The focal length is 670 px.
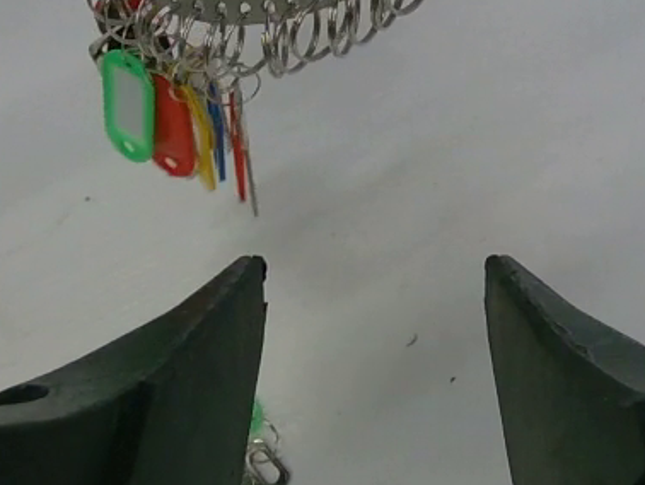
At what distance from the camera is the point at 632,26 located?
1.189ft

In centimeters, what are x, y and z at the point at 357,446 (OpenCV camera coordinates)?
(1.5, 8.1, 27.3)

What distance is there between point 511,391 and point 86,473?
76mm

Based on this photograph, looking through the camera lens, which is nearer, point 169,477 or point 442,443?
point 169,477

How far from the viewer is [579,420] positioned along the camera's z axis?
7.6cm

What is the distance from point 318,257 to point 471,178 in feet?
0.281

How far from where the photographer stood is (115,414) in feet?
0.221

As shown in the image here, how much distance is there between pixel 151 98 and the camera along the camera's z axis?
21.4cm

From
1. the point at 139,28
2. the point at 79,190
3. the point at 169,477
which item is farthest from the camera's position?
the point at 79,190

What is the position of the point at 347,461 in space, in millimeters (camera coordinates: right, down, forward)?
(10, 86, 271)

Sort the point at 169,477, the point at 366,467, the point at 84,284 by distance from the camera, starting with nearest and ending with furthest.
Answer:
the point at 169,477, the point at 366,467, the point at 84,284

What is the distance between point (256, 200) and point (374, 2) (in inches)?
7.11

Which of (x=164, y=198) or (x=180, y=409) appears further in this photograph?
(x=164, y=198)

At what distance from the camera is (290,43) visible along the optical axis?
0.178m

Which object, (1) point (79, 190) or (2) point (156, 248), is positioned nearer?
(2) point (156, 248)

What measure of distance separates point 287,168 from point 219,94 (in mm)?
132

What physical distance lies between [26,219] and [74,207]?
0.024 meters

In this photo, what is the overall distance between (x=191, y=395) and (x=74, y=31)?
1.233 ft

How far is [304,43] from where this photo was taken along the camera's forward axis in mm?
179

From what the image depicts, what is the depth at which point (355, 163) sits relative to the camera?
33.9cm

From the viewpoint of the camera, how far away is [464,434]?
0.884 feet

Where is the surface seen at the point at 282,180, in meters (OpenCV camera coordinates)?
(-0.020, -0.032, 0.339)

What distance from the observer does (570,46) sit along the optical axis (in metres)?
0.360
